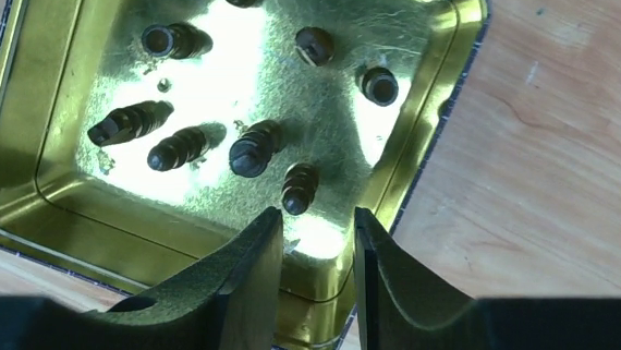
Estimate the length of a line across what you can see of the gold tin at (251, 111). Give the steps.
Physical size ≈ 17.7 cm
Edge pixels: (2, 21), (419, 173)
Size in the image = √((419 - 2)² + (173 - 21)²) = 444 px
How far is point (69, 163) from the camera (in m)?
0.237
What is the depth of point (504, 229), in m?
0.247
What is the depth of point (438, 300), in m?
0.075
